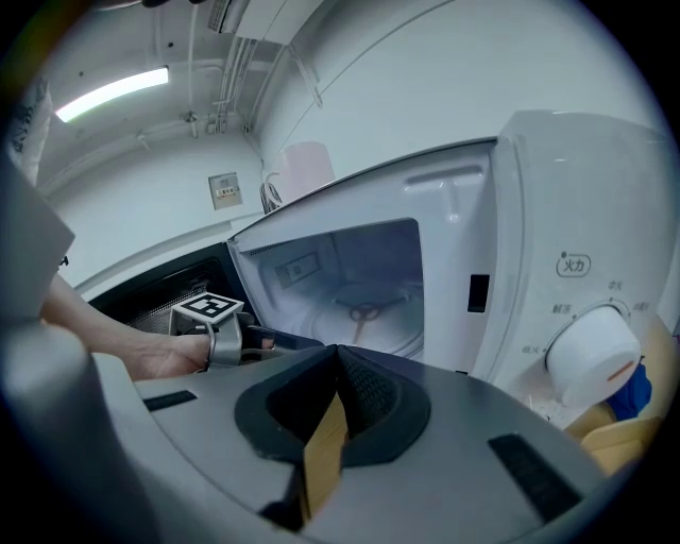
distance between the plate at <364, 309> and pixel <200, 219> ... 105.0 inches
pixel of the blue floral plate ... not in view
